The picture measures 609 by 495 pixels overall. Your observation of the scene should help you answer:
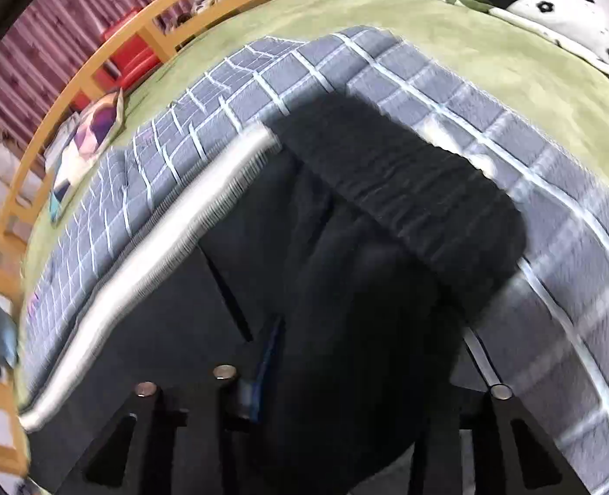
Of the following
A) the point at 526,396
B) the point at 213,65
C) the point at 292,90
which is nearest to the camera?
the point at 526,396

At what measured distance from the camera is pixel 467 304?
89 mm

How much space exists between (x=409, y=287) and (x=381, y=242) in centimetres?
2.0

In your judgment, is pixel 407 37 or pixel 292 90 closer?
pixel 292 90

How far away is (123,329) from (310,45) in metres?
0.30

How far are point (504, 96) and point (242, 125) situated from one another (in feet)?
0.78

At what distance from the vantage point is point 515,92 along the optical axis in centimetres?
15.2

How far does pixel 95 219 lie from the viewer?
0.34 meters

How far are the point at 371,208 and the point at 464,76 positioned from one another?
8.17 inches

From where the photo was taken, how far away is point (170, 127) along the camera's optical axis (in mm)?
339

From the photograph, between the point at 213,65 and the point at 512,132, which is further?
the point at 213,65

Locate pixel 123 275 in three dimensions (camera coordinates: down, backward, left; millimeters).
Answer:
(22, -184, 150)

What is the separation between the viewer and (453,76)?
14.5 cm

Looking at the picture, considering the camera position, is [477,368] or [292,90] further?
[292,90]

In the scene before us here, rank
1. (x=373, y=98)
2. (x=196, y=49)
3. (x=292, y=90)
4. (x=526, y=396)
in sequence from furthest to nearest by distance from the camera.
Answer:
(x=196, y=49), (x=292, y=90), (x=373, y=98), (x=526, y=396)

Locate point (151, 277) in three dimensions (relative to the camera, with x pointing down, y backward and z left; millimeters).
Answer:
(20, -170, 110)

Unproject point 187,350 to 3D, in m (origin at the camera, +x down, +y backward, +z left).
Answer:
(0.059, -0.139, 0.070)

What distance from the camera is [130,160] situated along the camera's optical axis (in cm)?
35.0

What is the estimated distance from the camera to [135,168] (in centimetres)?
33.1

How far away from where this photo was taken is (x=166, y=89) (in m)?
0.50

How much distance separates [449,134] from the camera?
13.9 centimetres

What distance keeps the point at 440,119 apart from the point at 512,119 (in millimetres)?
50

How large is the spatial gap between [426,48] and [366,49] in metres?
0.11
